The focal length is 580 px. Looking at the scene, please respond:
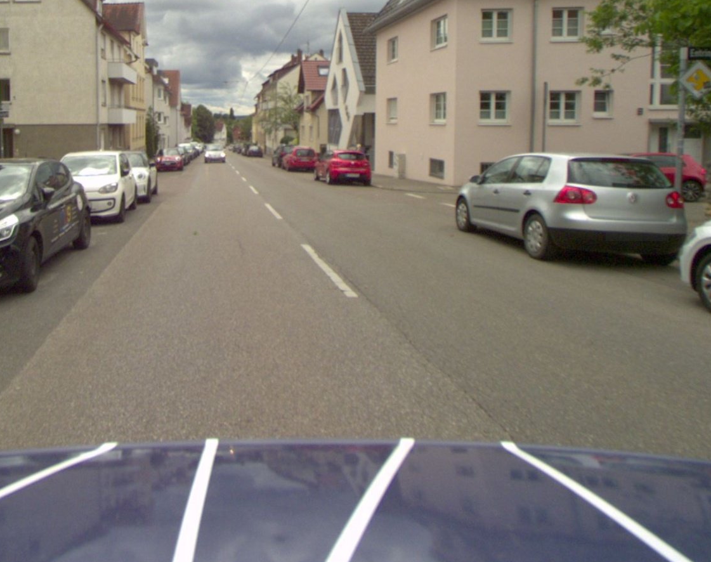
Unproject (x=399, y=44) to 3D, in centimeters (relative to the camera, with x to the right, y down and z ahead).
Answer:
(206, -1095, 2679)

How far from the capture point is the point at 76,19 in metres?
25.3

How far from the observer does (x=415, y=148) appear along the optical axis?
25.5 metres

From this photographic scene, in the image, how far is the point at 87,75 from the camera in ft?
86.0

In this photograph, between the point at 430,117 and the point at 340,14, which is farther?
the point at 340,14

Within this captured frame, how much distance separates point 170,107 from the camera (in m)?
69.4

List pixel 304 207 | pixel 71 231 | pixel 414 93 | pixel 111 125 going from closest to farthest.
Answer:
pixel 71 231 → pixel 304 207 → pixel 414 93 → pixel 111 125

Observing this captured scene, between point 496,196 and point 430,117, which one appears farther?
point 430,117

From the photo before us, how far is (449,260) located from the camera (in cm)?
907

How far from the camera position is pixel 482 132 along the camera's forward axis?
71.1 ft

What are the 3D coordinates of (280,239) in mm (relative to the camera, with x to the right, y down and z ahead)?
(-1316, -676, 9949)

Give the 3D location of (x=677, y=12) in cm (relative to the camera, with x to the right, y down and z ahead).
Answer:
(499, -431, 999)

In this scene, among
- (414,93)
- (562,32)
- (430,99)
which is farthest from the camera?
(414,93)

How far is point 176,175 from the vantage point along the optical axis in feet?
93.2

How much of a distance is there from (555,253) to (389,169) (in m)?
21.6

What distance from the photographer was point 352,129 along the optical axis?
120 ft

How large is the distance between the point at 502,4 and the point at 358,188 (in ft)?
27.1

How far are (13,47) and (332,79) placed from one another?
22.9 meters

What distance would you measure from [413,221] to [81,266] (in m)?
7.58

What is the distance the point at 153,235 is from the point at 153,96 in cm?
5178

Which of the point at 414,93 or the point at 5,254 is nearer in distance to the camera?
the point at 5,254

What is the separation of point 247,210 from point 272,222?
2372 millimetres

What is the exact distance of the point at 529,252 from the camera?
8.72 metres
